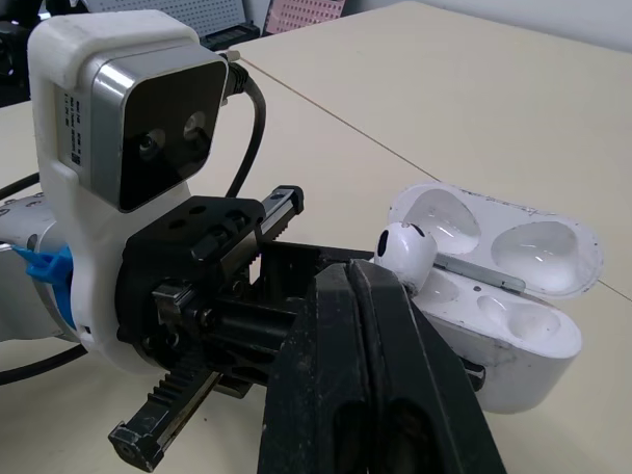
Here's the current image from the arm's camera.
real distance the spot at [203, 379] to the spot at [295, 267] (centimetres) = 4.9
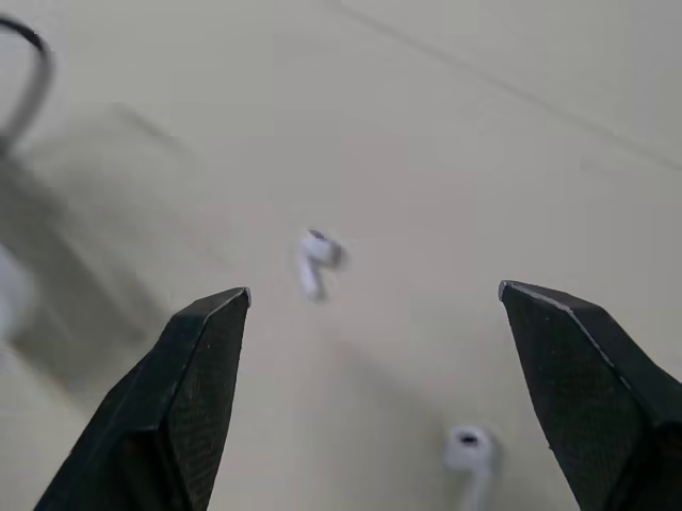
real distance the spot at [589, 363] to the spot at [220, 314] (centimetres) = 6.6
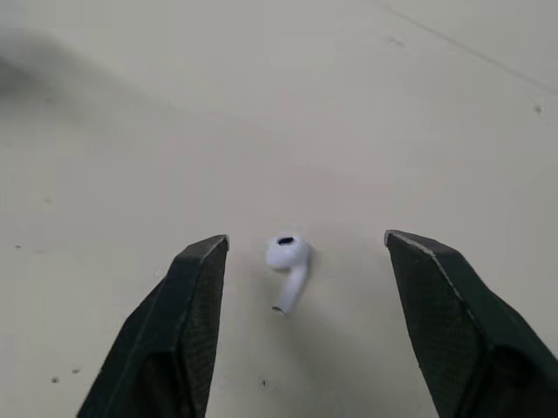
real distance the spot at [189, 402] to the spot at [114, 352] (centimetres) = 1.8
